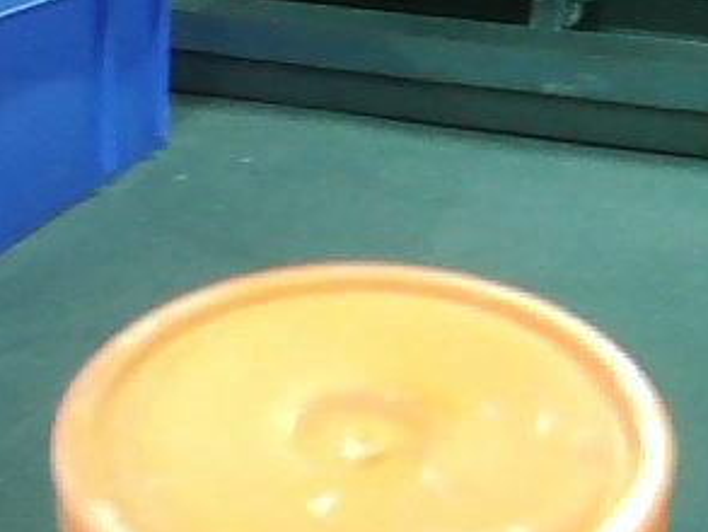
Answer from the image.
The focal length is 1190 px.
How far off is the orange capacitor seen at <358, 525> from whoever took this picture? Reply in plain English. From where the picture was taken, the orange capacitor seen at <358, 525> is about 7.5 cm away.
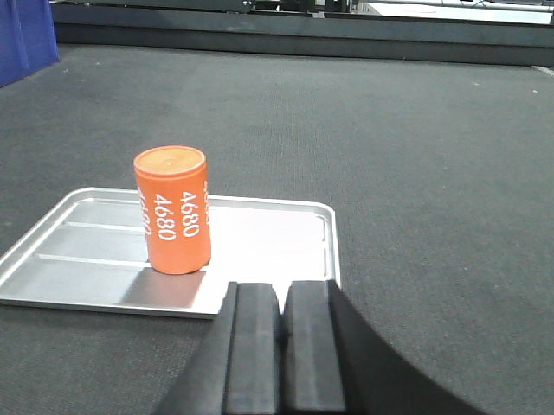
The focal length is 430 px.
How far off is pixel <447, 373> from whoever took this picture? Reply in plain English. From where the picture was taken, pixel <447, 373> is about 24.7 cm away.
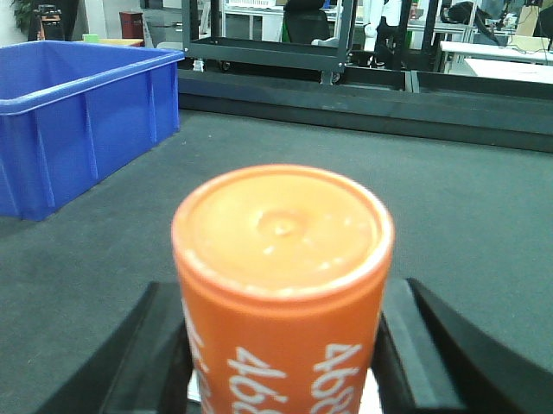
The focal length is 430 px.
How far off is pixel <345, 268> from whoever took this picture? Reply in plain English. From where the picture was taken, pixel <345, 268> is about 7.5 cm away.
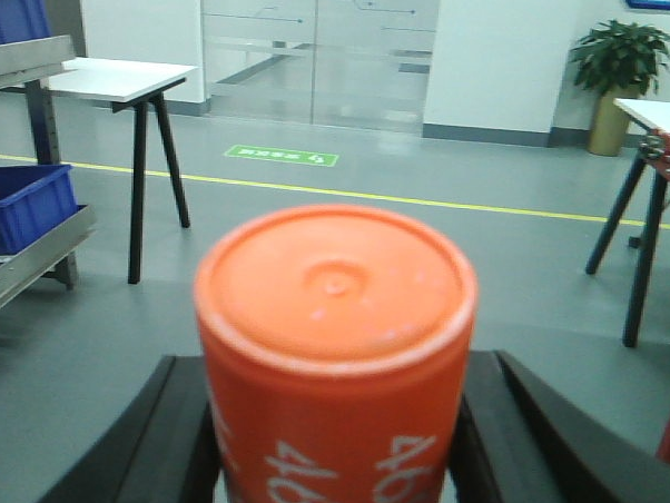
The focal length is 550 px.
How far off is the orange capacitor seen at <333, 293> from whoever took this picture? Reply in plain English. From where the picture was taken, the orange capacitor seen at <333, 293> is about 8.0 cm away.
